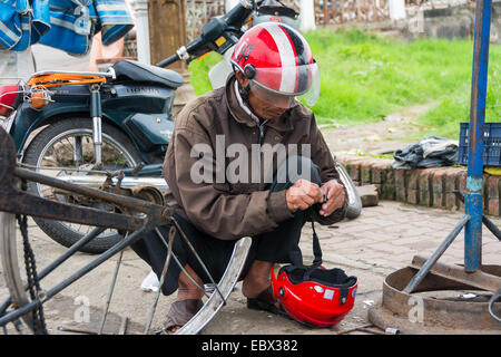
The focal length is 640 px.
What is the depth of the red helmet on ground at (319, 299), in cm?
247.7
